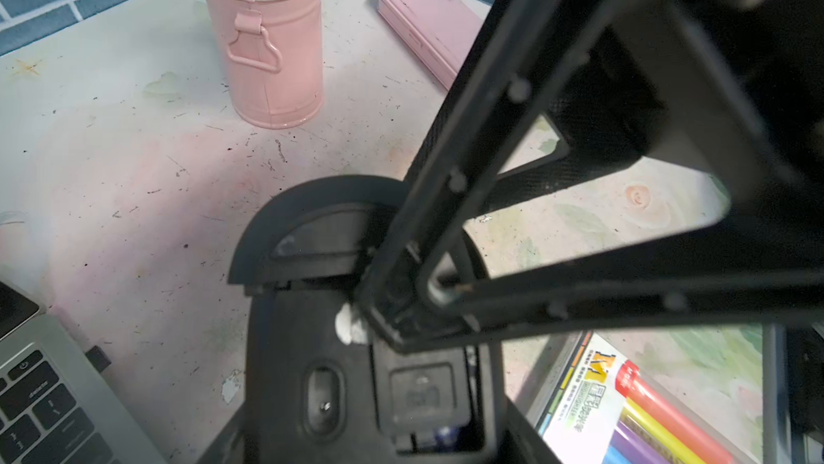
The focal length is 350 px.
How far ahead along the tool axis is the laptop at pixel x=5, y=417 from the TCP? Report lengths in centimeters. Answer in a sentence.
Counting only the direction the gripper points, the laptop at pixel x=5, y=417 is ahead of the jaw tips by 6.1 cm.
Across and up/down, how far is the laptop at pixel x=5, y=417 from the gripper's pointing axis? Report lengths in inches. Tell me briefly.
Go 8.1 in to the left and 3.9 in down.
